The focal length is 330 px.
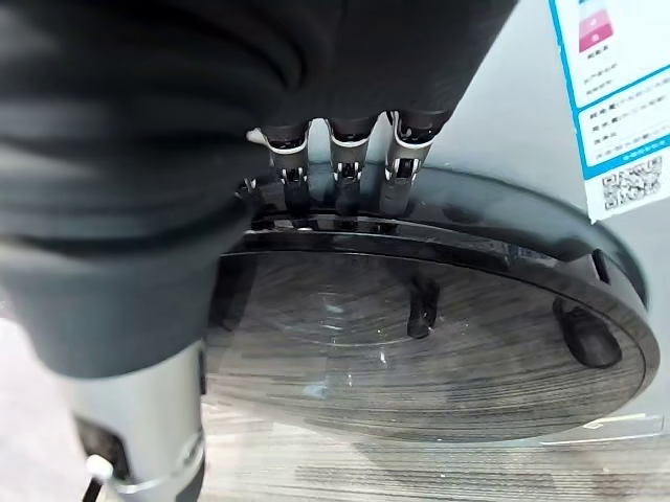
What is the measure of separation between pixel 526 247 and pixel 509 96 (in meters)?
0.073

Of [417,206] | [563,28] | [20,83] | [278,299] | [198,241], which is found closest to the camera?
[20,83]

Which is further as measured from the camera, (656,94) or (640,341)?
(640,341)

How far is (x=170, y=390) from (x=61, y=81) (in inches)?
2.46

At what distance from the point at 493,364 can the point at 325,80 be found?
262 mm

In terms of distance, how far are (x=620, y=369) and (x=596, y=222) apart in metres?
0.117

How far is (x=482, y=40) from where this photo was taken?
0.245 feet

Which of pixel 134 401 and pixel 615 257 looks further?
pixel 615 257

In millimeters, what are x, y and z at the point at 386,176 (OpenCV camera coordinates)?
(30, -40, 148)

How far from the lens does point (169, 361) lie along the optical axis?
7.4 cm

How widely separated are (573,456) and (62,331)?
2.070 ft

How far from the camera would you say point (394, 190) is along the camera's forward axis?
0.154m

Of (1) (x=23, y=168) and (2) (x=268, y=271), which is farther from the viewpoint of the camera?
(2) (x=268, y=271)

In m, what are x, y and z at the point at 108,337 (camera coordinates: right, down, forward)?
(-0.041, 0.014, 0.064)

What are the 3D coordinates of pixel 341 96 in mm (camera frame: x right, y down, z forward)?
(5, -39, 77)

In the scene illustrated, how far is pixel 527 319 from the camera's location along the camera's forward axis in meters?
0.205

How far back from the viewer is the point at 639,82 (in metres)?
0.125

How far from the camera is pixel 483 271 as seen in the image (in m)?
0.174

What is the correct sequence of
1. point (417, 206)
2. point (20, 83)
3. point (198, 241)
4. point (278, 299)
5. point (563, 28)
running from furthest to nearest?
point (278, 299) > point (417, 206) > point (563, 28) > point (198, 241) > point (20, 83)

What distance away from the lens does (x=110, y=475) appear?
3.11 inches

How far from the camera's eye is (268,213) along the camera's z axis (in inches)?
6.54

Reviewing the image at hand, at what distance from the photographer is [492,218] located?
170mm

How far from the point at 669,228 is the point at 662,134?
68 millimetres
